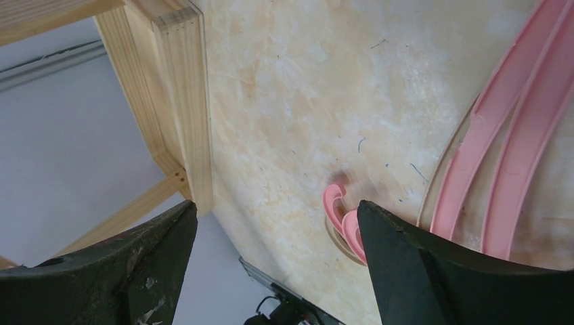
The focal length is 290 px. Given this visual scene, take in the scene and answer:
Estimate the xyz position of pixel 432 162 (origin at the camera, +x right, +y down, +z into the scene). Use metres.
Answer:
(0.102, -0.001, 0.204)

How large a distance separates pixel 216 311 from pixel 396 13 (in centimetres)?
97.2

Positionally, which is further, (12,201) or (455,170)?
(12,201)

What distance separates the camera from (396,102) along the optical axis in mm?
199

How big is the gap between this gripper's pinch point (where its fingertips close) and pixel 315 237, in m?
0.289

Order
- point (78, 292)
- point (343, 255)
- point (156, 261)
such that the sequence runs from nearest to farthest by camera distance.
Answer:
point (78, 292) → point (156, 261) → point (343, 255)

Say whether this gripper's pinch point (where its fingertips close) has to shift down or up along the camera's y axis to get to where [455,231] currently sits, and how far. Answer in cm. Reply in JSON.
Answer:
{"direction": "down", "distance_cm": 2.8}

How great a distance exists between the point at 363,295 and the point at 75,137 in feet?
2.506

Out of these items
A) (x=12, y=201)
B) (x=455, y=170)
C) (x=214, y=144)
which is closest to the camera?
(x=455, y=170)

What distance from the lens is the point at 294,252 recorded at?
527 mm

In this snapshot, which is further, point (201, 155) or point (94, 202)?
point (94, 202)

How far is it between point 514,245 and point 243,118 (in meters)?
0.306

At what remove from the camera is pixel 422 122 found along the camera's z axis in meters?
0.192

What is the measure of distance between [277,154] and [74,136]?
0.644m

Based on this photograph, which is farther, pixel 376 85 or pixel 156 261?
pixel 376 85

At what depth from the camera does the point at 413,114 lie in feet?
0.637

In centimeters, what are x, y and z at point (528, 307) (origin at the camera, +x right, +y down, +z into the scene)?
(4.3, 2.5, 5.1)

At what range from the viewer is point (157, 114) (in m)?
0.690

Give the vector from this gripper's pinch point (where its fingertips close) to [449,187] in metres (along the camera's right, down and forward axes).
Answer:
(0.110, -0.006, 0.040)

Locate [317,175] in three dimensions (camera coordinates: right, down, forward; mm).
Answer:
(34, 12, 325)

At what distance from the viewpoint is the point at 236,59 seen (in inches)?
12.51

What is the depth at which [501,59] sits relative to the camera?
0.437 ft

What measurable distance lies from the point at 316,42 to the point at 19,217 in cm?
81.2

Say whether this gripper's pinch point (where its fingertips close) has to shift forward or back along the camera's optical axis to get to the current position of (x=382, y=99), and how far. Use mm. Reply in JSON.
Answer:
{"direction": "forward", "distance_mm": 57}

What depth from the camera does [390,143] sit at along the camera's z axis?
223 mm

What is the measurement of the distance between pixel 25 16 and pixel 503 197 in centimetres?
43.5

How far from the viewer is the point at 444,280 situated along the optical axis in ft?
0.235
